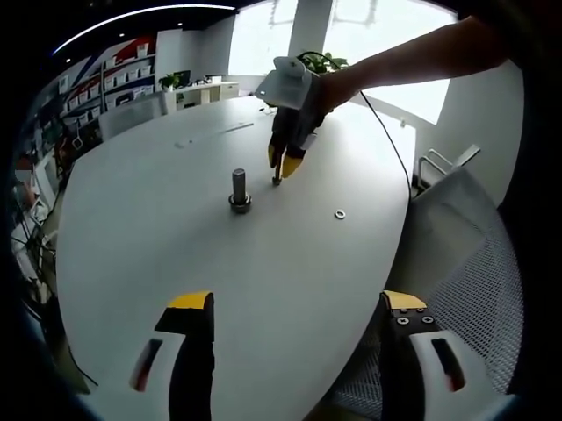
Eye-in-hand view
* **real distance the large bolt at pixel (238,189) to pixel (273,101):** 13.5 cm
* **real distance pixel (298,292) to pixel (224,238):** 12.4 cm
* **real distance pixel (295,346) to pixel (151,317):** 16.5 cm
